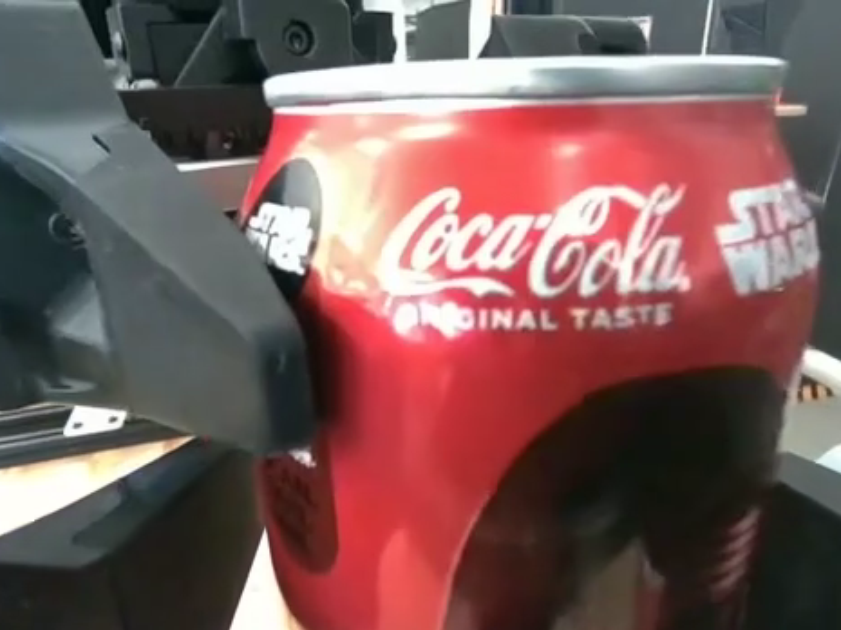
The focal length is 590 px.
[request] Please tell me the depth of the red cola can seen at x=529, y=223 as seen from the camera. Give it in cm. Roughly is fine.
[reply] 5
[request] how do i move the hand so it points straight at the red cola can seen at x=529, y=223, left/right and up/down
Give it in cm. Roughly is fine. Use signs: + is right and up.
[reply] [+0, +5]
